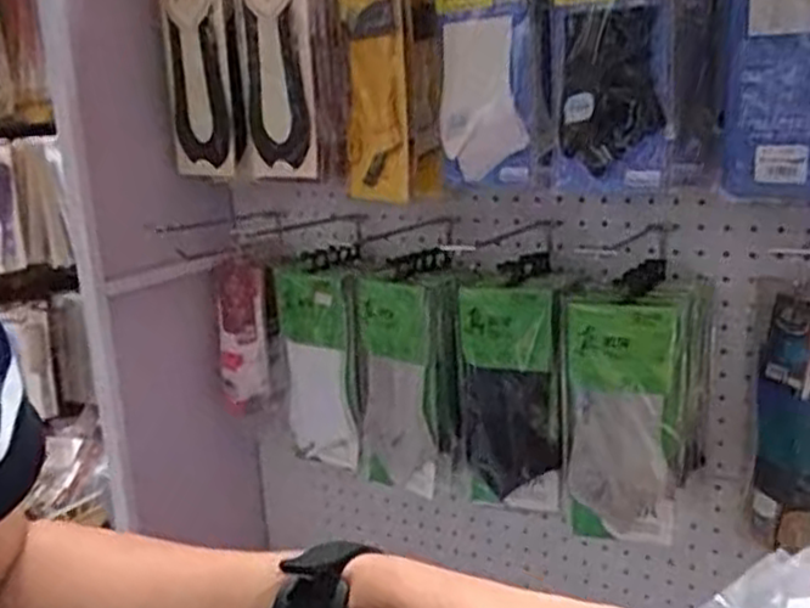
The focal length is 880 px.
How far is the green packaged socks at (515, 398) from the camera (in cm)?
90.4
